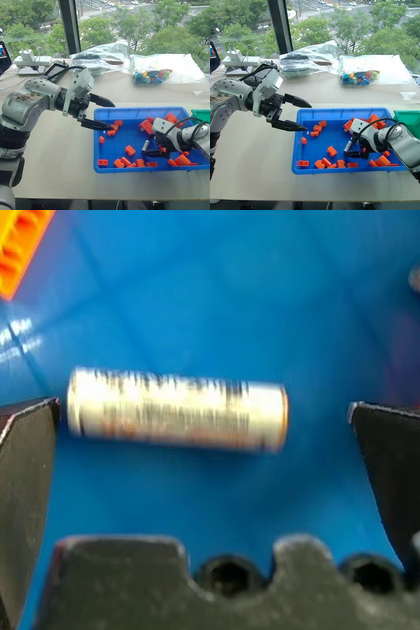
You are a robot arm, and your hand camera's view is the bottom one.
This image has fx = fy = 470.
What's the distance to the slim silver battery near [176, 410] from the camera position?
a: 3.9 in
b: 2.7 in
Answer: a
Determine the physical width of the slim silver battery near [176, 410].
Answer: 0.6 in
Give me a length estimate for the slim silver battery near [176, 410].
a: 4.7 in
b: 1.8 in
c: 2.9 in
Answer: b
